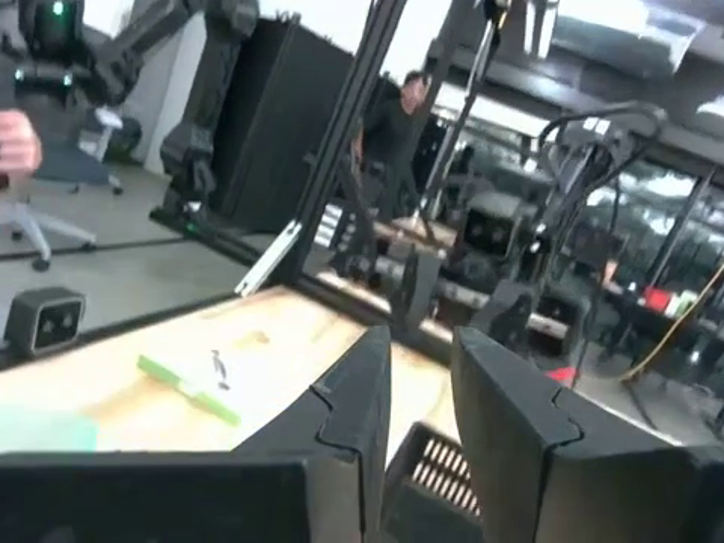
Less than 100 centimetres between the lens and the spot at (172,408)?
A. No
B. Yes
B
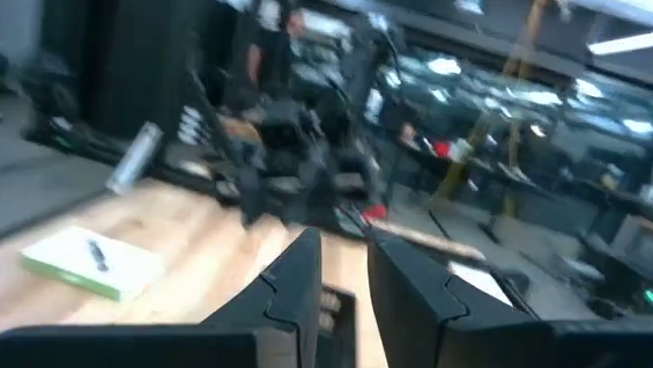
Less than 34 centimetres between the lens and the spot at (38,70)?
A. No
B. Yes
A
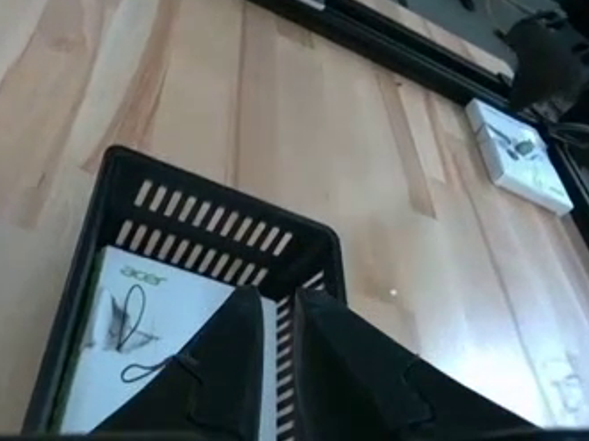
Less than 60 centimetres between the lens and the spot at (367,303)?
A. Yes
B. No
A
